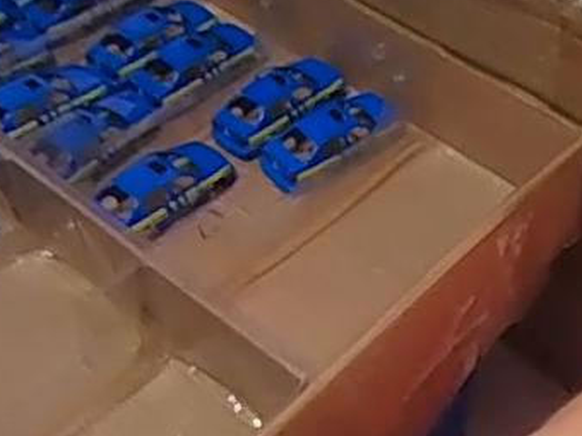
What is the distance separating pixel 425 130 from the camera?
0.849 meters

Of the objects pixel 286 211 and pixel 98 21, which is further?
pixel 98 21

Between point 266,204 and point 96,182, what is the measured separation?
137 millimetres

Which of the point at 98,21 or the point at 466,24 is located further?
the point at 98,21

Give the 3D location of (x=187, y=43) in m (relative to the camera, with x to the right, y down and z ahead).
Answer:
(-0.092, -0.158, 0.893)

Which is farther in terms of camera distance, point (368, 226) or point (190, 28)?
point (190, 28)

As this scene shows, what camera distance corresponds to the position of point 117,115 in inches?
33.16

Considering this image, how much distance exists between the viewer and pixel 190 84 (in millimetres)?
861

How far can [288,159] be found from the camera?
0.804 metres

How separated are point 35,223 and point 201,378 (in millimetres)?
196

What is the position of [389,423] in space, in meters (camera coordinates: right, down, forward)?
(0.069, 0.145, 0.675)

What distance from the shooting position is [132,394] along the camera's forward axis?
26.78 inches

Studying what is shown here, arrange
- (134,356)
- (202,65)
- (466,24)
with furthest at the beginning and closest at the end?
(202,65), (466,24), (134,356)

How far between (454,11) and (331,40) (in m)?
0.142

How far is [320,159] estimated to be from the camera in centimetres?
79.6

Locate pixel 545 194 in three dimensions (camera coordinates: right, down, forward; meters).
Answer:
(0.190, -0.018, 0.706)

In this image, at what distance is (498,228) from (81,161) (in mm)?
335

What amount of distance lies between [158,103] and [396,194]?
0.223 meters

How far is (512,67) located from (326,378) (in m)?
0.321

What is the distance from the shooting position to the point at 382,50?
0.845 m

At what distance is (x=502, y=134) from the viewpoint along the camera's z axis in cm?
78.3

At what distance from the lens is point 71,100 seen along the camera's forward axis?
2.800ft

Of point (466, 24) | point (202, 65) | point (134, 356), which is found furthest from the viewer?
point (202, 65)
